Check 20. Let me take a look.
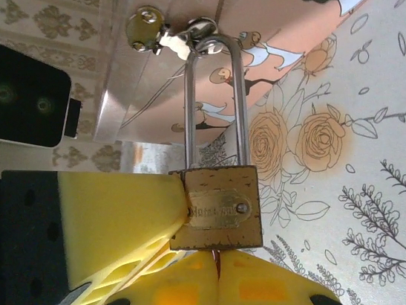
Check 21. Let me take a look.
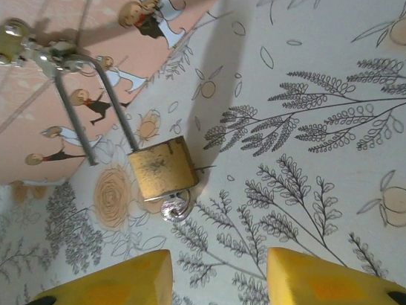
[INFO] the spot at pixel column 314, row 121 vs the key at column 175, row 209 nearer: spot at pixel column 314, row 121
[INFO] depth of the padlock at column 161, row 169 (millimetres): 143
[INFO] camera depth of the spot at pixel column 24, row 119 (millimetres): 163
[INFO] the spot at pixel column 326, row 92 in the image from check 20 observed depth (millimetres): 123
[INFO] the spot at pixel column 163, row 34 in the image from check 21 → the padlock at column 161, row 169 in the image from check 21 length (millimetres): 74
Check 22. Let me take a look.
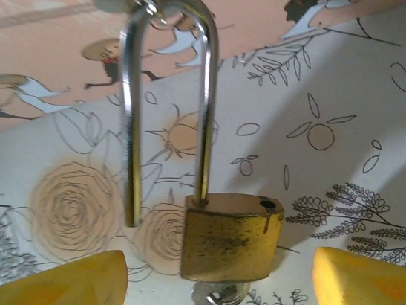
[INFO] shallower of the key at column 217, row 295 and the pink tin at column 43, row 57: pink tin
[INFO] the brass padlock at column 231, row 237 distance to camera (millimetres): 84
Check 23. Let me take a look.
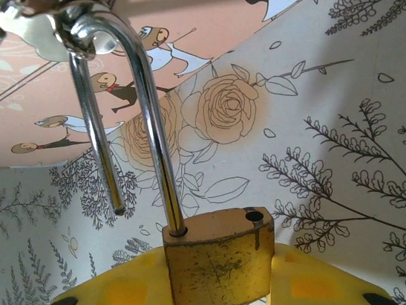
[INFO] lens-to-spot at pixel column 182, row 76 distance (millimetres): 117
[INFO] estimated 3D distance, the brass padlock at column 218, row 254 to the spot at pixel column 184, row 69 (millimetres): 69
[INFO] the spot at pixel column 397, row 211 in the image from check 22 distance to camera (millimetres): 93
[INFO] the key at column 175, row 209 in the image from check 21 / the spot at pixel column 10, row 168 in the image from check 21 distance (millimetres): 118
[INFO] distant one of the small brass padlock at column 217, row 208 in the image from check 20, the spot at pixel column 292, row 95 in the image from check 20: spot at pixel column 292, row 95 in the image from check 20
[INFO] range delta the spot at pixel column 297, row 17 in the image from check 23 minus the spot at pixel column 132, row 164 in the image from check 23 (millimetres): -48
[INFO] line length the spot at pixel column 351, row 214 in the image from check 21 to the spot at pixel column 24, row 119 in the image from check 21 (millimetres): 169
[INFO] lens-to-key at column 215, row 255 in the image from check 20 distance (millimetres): 85
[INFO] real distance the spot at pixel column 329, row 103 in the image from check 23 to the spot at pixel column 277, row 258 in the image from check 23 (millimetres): 49
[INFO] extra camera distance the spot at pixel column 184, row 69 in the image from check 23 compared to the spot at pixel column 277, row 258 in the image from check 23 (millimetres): 31
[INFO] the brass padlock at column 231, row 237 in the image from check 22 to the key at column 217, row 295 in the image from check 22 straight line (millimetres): 31
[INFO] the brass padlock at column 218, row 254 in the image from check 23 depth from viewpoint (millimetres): 77
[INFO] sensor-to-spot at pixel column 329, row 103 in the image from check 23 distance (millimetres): 87
